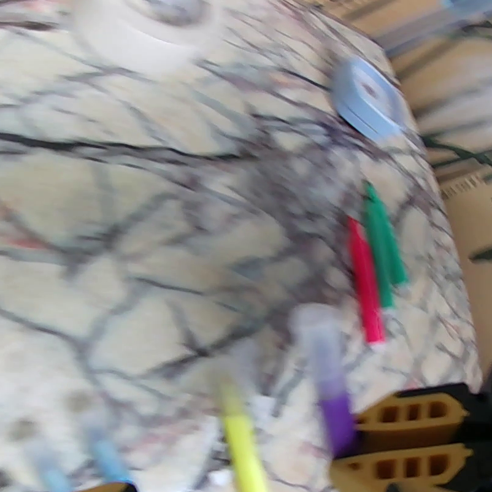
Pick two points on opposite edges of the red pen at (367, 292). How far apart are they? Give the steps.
Real size: about 11.8 cm
Opposite edges: (355, 220), (376, 344)
Size in pixels = sqrt((376 - 355)^2 + (344 - 220)^2) = 126 px
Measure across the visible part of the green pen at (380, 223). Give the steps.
Real size: about 11.9 cm
Opposite edges: (366, 180), (402, 287)
Size in pixels = sqrt((402 - 366)^2 + (287 - 180)^2) = 113 px
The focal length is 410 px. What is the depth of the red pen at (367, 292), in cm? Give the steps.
Distance = focal length * real size / size in pixels = 410 * 11.8 / 126 = 38.4 cm
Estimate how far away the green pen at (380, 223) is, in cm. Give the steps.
Distance = focal length * real size / size in pixels = 410 * 11.9 / 113 = 43.2 cm
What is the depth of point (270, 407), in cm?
27.0
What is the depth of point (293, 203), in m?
0.323
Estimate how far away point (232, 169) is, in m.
0.280
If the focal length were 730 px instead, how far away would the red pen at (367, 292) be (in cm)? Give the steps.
Distance = focal length * real size / size in pixels = 730 * 11.8 / 126 = 68.4 cm
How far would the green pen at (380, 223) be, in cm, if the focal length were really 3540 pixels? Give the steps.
Distance = focal length * real size / size in pixels = 3540 * 11.9 / 113 = 372.8 cm
